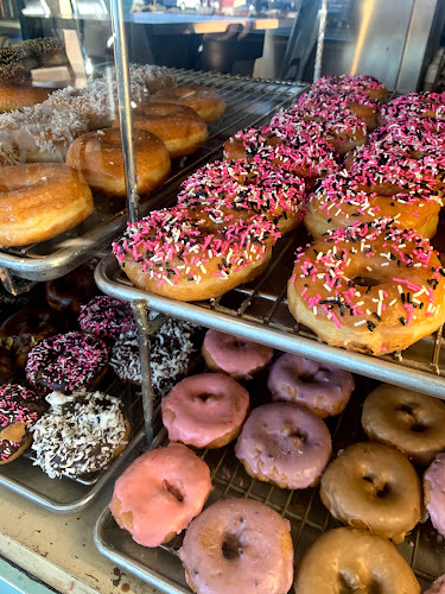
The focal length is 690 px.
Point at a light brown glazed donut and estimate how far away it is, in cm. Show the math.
Pixel: (373, 490)
Edges: (331, 462), (418, 520)
Size in the image = √((418 - 331)² + (520 - 462)²) = 105 px
True size ≈ 7.9 cm
Distance = focal length · true size / size in the image = 690 · 7.9 / 105 = 51.9 cm
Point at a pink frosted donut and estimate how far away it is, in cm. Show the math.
Pixel: (160, 493)
Edges: (126, 529), (197, 456)
Size in the image = √((197 - 126)² + (529 - 456)²) = 102 px
True size ≈ 7.8 cm
Distance = focal length · true size / size in the image = 690 · 7.8 / 102 = 52.8 cm
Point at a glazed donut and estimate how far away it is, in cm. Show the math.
Pixel: (194, 254)
Edges: (116, 257), (271, 252)
Size in the image = √((271 - 116)² + (257 - 252)²) = 155 px
True size ≈ 10.9 cm
Distance = focal length · true size / size in the image = 690 · 10.9 / 155 = 48.5 cm
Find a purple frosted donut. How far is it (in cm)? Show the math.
Pixel: (284, 446)
Edges: (240, 434), (329, 457)
Size in the image = √((329 - 240)² + (457 - 434)²) = 92 px
True size ≈ 7.4 cm
Distance = focal length · true size / size in the image = 690 · 7.4 / 92 = 55.5 cm
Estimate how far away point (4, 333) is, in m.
0.69
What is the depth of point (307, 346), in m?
0.44
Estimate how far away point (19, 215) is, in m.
0.50
